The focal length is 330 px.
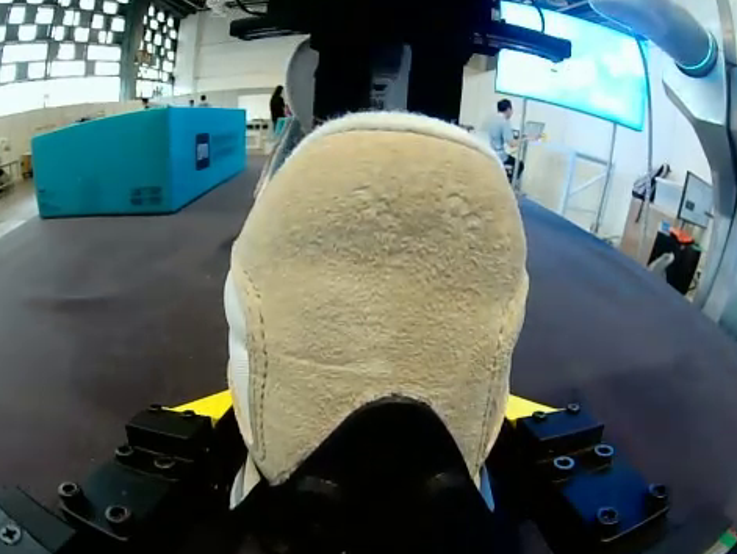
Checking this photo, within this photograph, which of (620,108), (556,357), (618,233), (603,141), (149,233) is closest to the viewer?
(556,357)

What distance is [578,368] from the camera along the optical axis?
0.561 ft

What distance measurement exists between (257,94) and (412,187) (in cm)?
642.6

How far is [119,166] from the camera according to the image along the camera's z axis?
1.081ft

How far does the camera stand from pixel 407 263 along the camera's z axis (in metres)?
0.07

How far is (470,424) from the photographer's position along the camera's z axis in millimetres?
70

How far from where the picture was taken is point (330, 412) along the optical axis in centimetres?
6.7

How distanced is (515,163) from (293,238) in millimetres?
3877

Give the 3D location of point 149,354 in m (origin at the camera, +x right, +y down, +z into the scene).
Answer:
(-0.122, 0.044, 0.152)

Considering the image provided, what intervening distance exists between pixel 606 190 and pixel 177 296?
317.0 cm

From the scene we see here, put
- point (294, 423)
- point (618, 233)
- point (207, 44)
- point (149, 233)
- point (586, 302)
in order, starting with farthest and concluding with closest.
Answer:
1. point (207, 44)
2. point (618, 233)
3. point (149, 233)
4. point (586, 302)
5. point (294, 423)

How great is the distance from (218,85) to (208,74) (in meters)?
0.36

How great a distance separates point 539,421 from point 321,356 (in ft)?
0.20

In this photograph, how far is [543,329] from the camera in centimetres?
21.1

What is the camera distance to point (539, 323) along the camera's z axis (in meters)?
0.22

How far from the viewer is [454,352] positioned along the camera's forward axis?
0.07m

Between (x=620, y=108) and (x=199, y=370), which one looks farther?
(x=620, y=108)

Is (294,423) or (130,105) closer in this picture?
(294,423)

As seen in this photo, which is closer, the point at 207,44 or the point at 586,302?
the point at 586,302

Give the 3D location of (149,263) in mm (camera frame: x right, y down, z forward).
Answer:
(-192, -10, 245)

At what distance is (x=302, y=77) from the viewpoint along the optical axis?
0.12 meters

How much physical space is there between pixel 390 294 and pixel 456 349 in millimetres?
19

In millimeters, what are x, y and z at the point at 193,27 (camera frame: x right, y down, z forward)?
(-3627, -5111, 4644)
